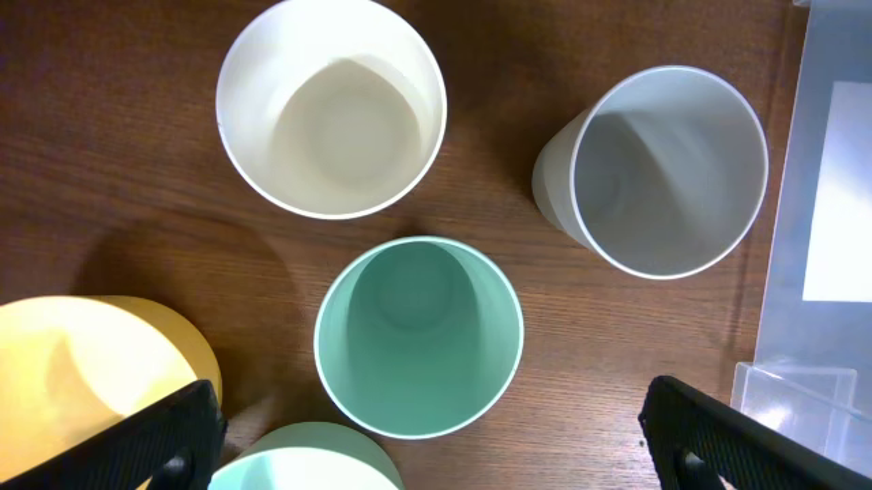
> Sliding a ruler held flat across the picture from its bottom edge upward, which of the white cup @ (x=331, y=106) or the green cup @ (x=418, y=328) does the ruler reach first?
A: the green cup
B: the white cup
A
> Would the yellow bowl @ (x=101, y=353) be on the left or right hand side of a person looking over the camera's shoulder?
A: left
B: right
A
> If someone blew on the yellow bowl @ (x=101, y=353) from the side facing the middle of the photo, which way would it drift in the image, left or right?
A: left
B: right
A
